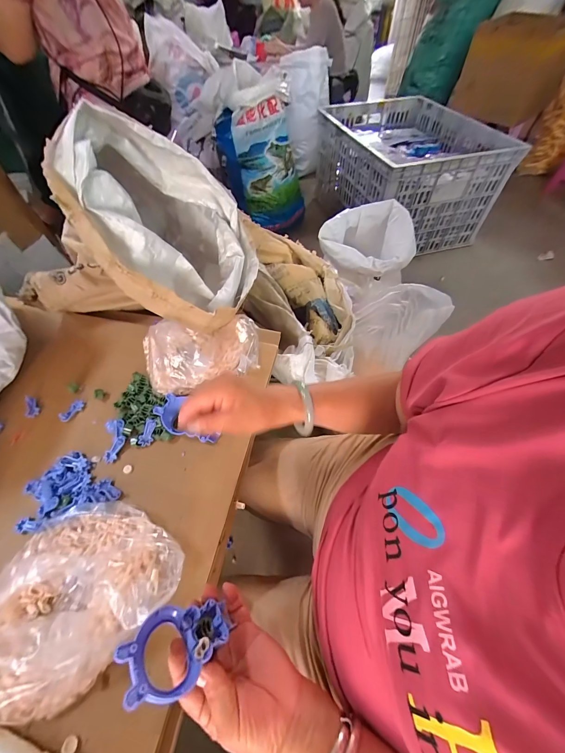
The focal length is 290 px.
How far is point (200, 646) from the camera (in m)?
0.234
